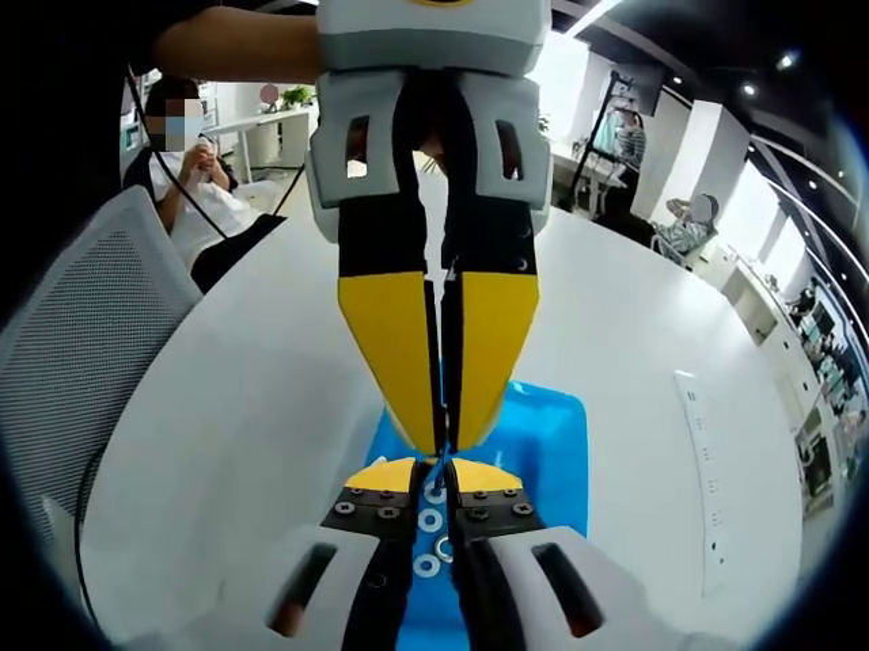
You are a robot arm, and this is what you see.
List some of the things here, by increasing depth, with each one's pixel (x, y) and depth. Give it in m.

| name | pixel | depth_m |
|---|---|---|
| metal washer | [427, 566] | 0.126 |
| metal washer | [437, 520] | 0.146 |
| metal washer | [432, 494] | 0.156 |
| blue plastic tray | [539, 436] | 0.188 |
| white desk | [602, 174] | 1.497 |
| white desk | [243, 126] | 1.574 |

